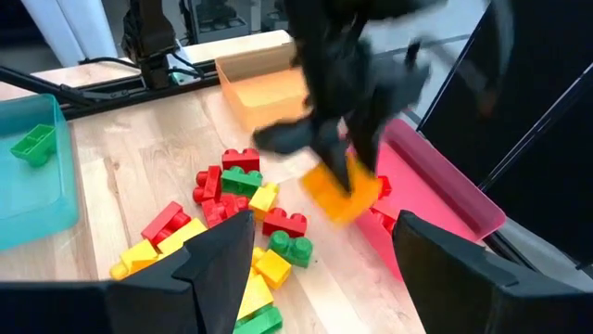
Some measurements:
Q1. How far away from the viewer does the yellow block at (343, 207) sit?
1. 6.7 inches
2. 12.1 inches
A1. 2

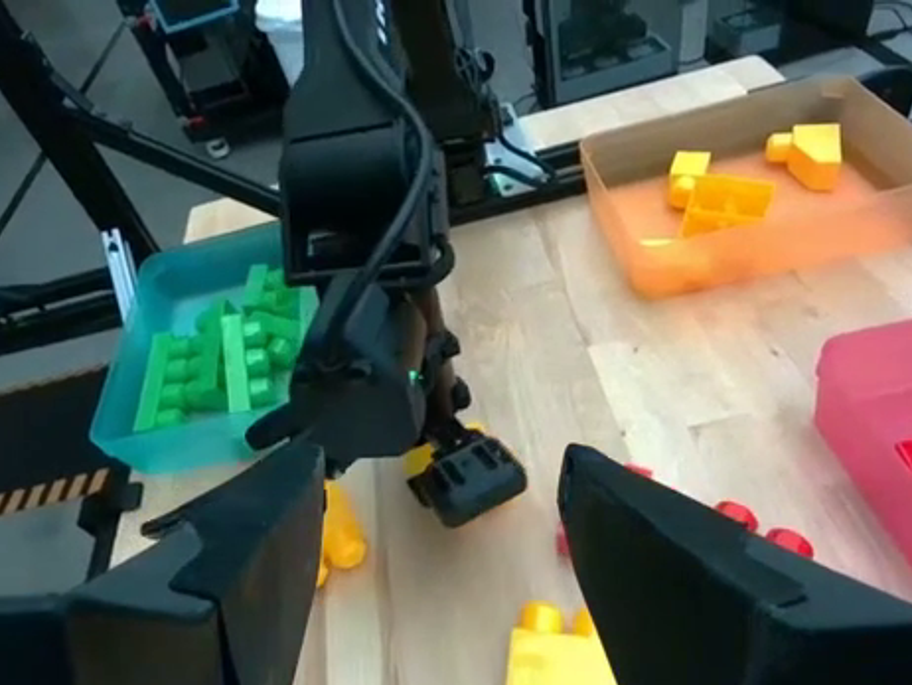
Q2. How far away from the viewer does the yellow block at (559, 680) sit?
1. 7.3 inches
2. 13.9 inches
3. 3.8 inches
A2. 2

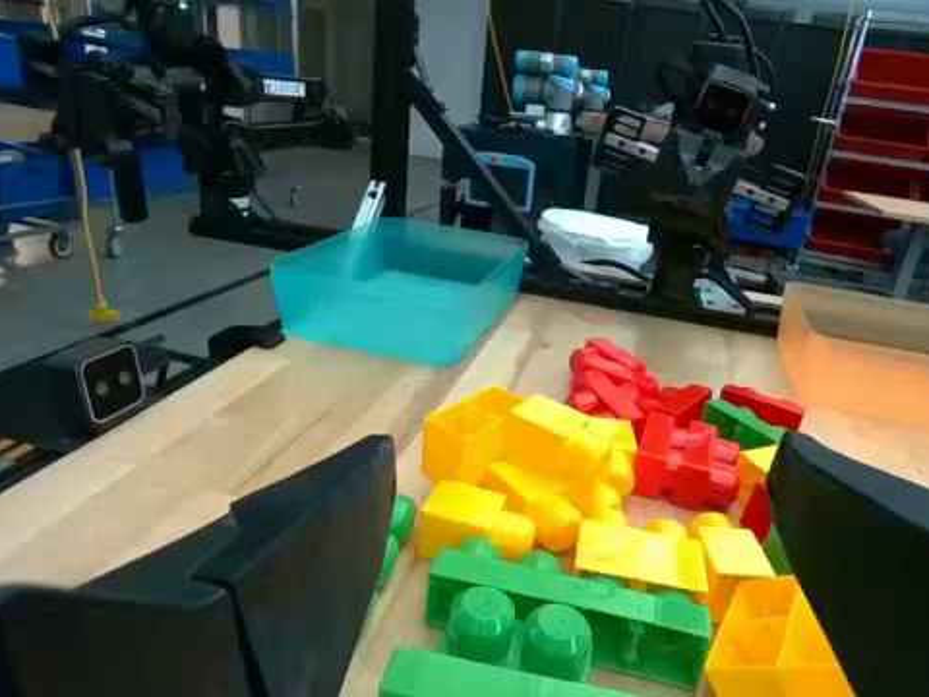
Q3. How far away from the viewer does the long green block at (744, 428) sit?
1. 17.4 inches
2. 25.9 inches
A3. 1

